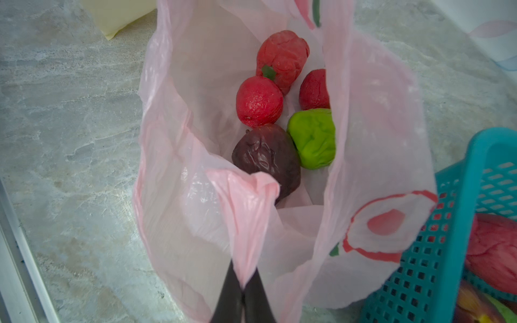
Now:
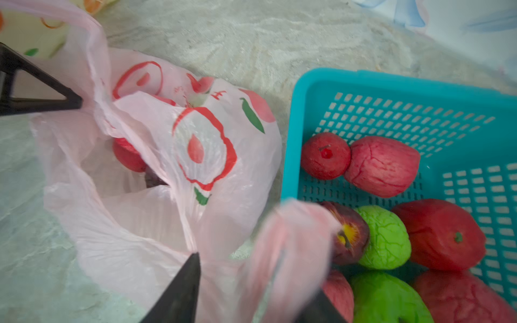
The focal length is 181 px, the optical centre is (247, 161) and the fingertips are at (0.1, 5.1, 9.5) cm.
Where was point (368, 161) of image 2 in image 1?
[505, 247]
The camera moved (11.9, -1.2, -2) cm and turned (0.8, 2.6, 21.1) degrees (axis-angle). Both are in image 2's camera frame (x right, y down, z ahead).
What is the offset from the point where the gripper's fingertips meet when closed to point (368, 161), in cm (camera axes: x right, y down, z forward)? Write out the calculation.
Match in image 1: (505, 247)
Lens distortion: small
With the camera's turn undone = (505, 247) rotated by (-0.8, -2.6, -21.1) degrees = (495, 153)
Shift in x = 495 - 368 = 127 px
Pixels from centre = 495 - 247 = 248 px
Depth = (focal length · move right - pixels from centre · move ahead) / shift = (181 · 11.9 - 248 · (-2)) / 127 = (2153.9 - (-496)) / 127 = 2649.9 / 127 = 20.9 cm
Right of the camera = (x - centre x) · depth / focal length = (368 - 247) · 20.9 / 181 = 14.0 cm
Down from the camera = (y - centre y) · depth / focal length = (161 - 161) · 20.9 / 181 = 0.0 cm
From the fingertips = (right, down, depth) - fingertips = (14.0, 0.0, 20.9) - (0.1, 5.1, 9.5) = (13.9, -5.1, 11.4) cm
Between the fingers? no
